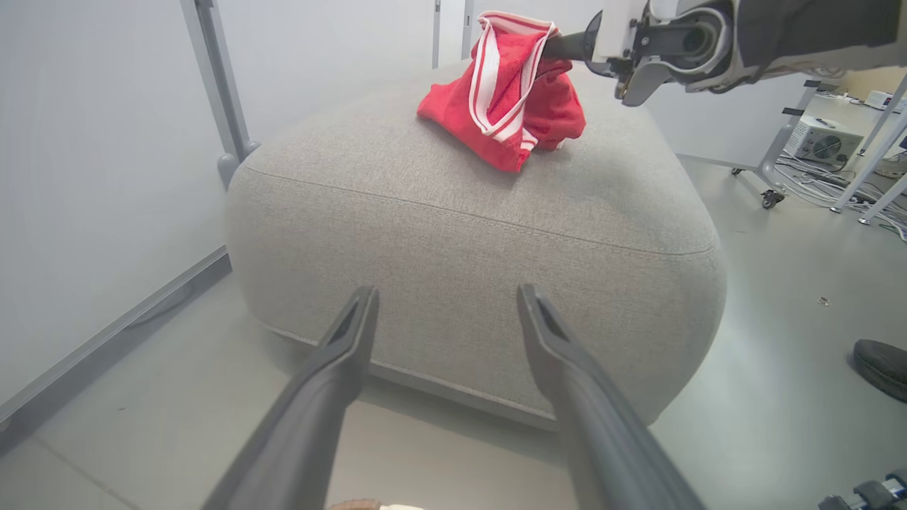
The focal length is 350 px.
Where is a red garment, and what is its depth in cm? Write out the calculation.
Position in the image: (508, 108)
Edge pixels: (473, 61), (580, 134)
Size in the image = sqrt((580 - 473)^2 + (134 - 61)^2) = 130 px
True size ≈ 12.9 cm
Distance = focal length * true size / size in the image = 350 * 12.9 / 130 = 34.7 cm
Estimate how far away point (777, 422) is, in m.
0.535
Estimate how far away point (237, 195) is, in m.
0.387
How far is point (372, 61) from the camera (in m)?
1.047
